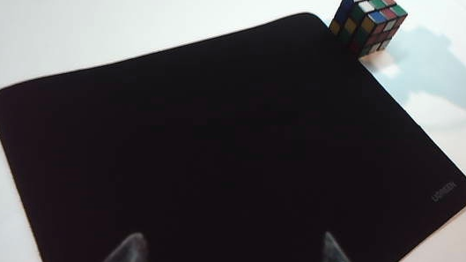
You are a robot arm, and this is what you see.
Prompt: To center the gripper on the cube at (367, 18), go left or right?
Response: right

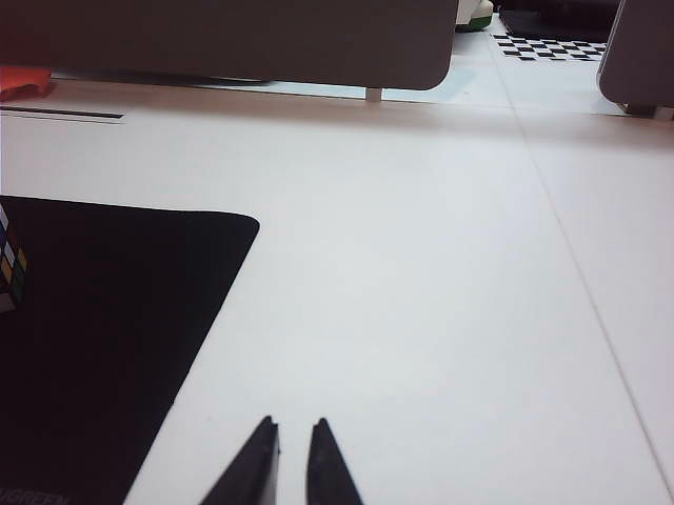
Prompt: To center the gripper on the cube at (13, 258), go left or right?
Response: left

